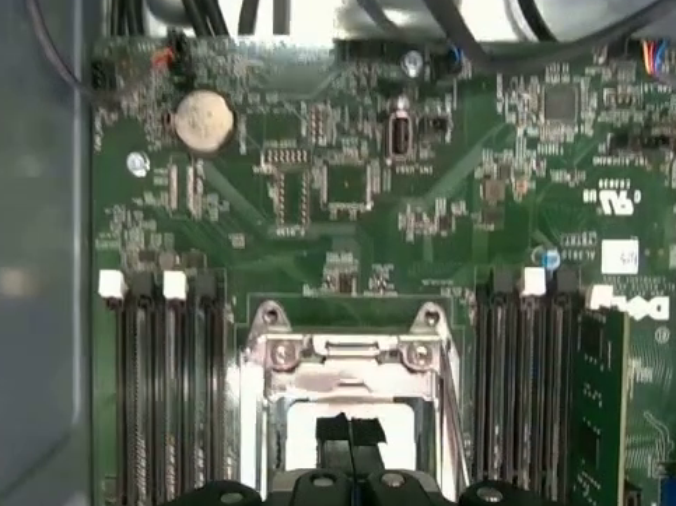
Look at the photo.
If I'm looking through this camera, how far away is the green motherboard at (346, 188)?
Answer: 19.4 cm
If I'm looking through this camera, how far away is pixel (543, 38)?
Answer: 20.0 cm
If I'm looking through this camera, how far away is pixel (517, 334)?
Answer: 19.7 cm
